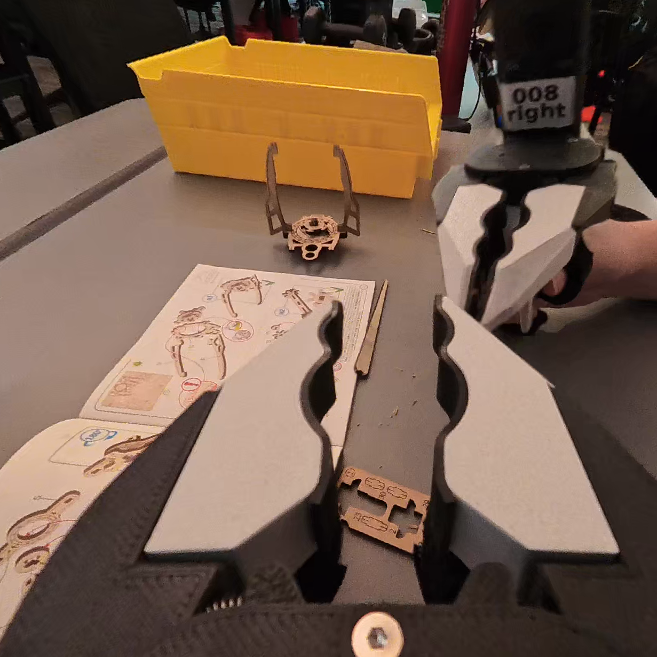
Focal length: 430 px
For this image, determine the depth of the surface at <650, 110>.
1.178 meters.
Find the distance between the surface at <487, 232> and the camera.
0.185 meters.
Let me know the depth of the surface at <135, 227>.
0.415 meters.
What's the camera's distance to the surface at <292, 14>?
4.675 meters.
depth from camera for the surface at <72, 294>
0.336 meters.
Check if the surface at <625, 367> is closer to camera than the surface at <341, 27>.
Yes.
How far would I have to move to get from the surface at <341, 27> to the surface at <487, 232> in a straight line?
0.963 meters.
